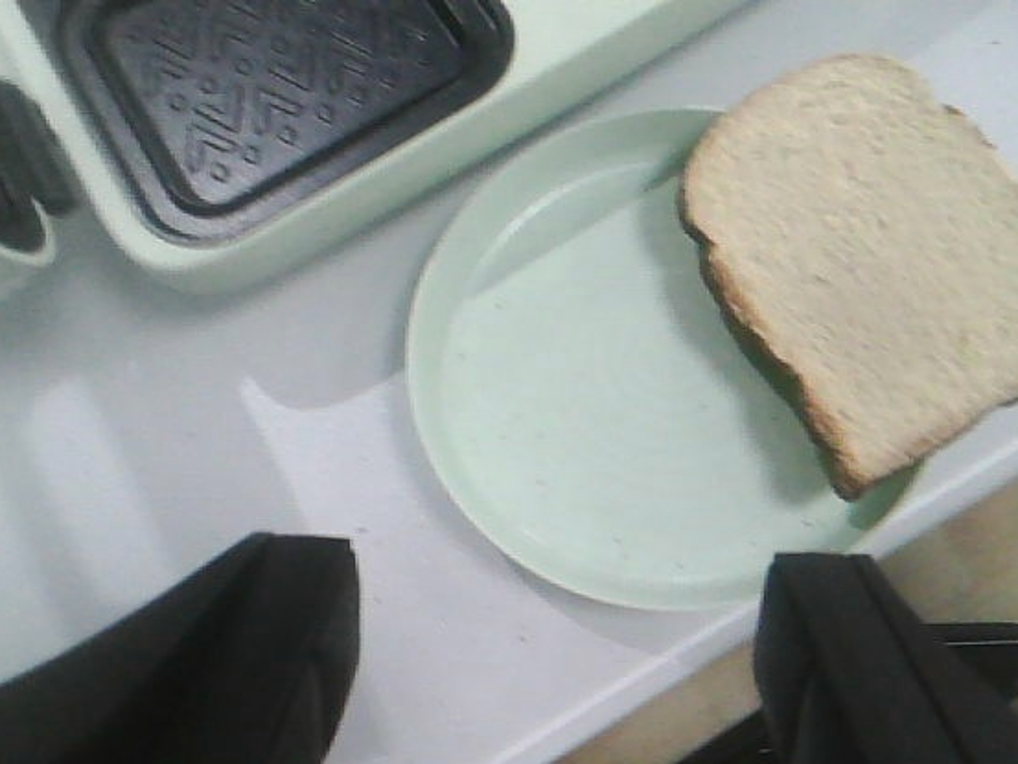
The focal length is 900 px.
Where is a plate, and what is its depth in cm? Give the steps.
Location: (604, 431)
Opposite edges: (508, 165), (737, 600)
Size in pixels = √((737 − 508)² + (600 − 165)²) = 492 px
Actual size ≈ 17.4 cm
Distance from the camera = focal length × actual size / size in pixels = 900 × 17.4 / 492 = 31.8 cm
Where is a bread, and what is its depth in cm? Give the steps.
Location: (879, 253)
Opposite edges: (791, 76), (994, 405)
Size in pixels = √((994 − 791)² + (405 − 76)²) = 387 px
Actual size ≈ 13.1 cm
Distance from the camera = focal length × actual size / size in pixels = 900 × 13.1 / 387 = 30.5 cm
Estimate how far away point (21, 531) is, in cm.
32.1
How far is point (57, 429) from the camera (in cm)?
33.2
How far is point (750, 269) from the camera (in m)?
0.300
